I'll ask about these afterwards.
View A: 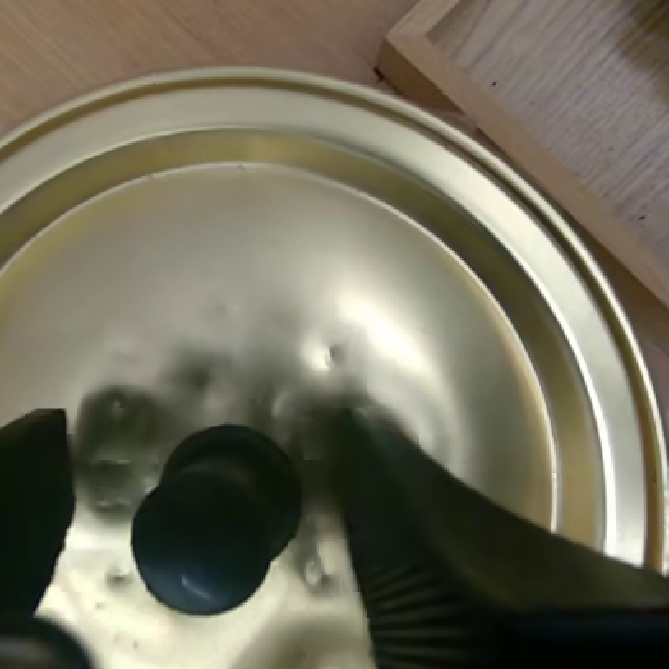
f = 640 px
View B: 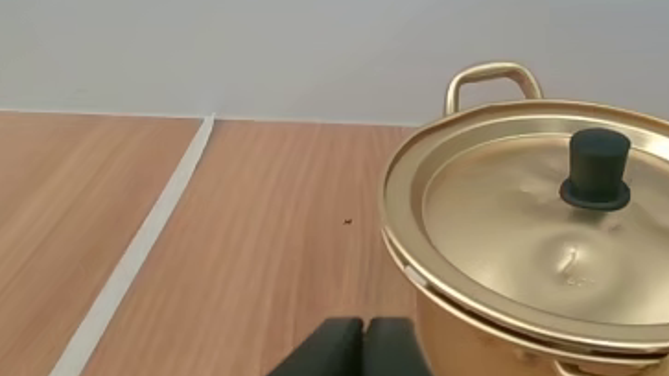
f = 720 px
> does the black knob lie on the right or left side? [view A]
left
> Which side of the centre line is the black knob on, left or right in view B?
right
